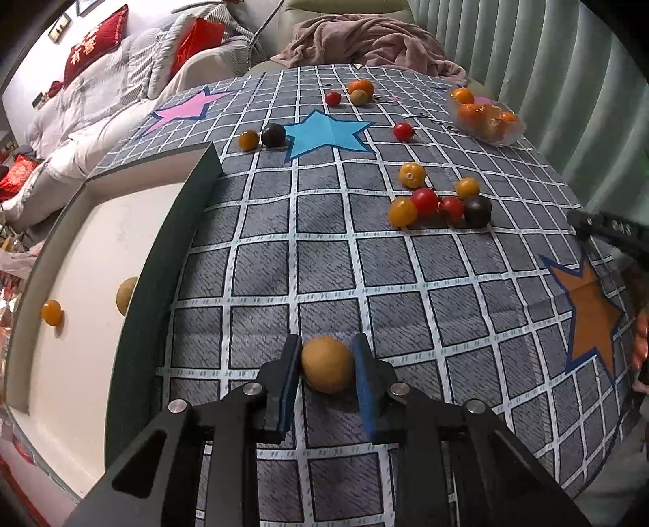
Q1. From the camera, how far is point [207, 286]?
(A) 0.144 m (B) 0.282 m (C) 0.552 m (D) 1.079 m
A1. A

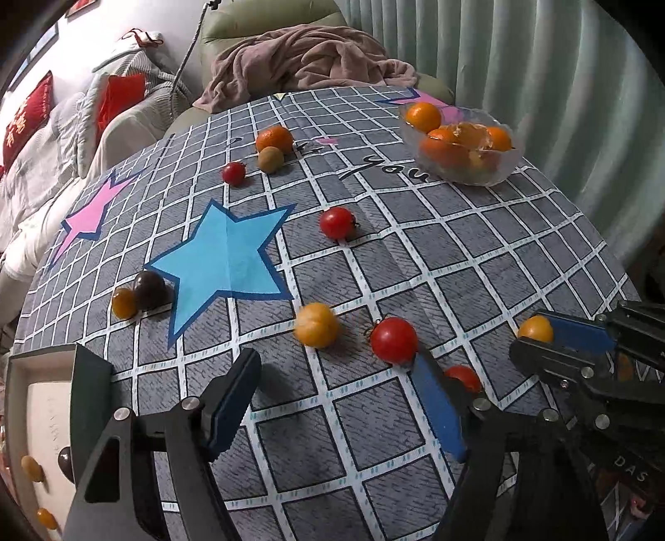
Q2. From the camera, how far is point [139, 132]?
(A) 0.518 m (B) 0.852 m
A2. A

